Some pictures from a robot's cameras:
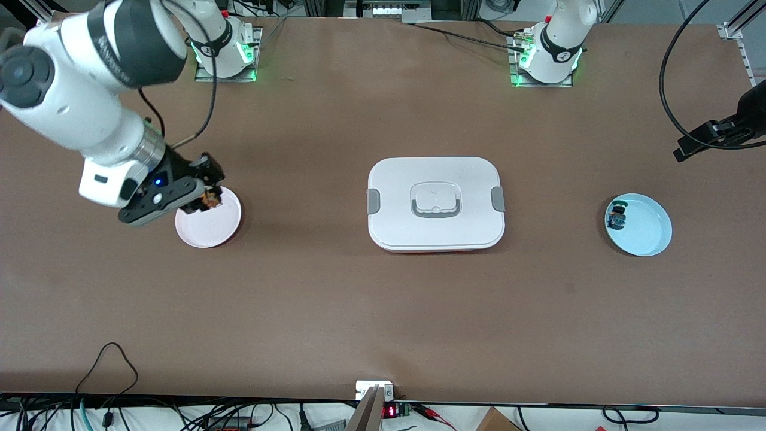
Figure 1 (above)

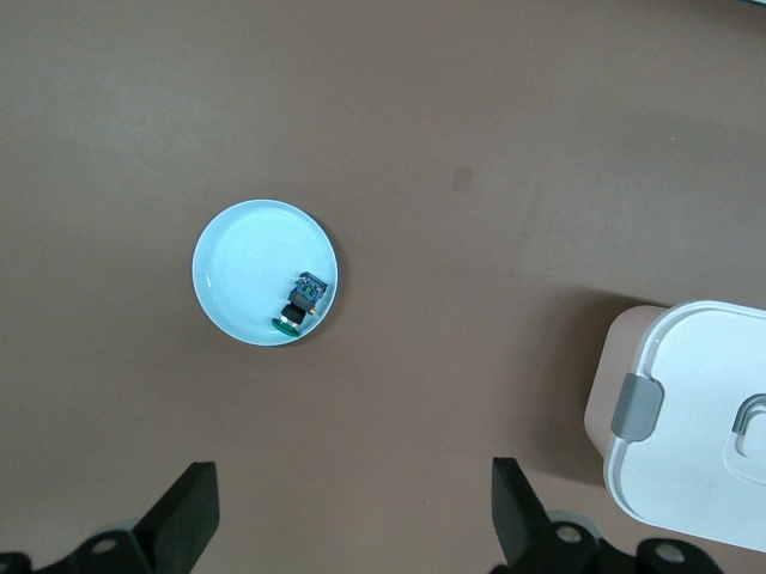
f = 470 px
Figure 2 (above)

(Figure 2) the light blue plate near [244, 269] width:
187 millimeters.
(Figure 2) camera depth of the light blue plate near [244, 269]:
597 millimeters.
